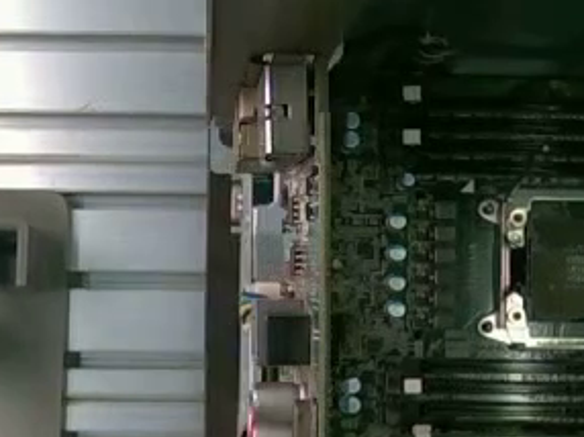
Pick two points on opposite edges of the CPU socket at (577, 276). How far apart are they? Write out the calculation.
Physical size ≈ 7.3 cm
Edges: (577, 190), (577, 346)
Apparent size = 346 − 190 = 156 px
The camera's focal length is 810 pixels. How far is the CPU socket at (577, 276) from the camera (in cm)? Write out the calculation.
Distance from the camera = focal length × physical size / apparent size = 810 × 7.3 / 156 = 37.9 cm
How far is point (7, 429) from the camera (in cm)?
39.5
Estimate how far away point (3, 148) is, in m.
0.40
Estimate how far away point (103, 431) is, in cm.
40.0
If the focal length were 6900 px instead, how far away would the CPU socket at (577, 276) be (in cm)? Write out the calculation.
Distance from the camera = focal length × physical size / apparent size = 6900 × 7.3 / 156 = 322.9 cm
